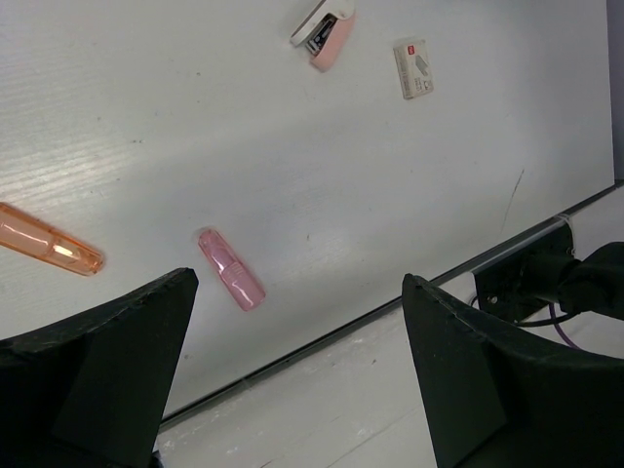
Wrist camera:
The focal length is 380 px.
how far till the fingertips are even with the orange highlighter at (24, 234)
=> 9.4 centimeters
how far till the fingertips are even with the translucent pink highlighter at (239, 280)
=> 11.2 centimeters
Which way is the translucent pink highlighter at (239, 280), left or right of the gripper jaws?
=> left
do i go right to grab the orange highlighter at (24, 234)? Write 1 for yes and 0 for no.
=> 0
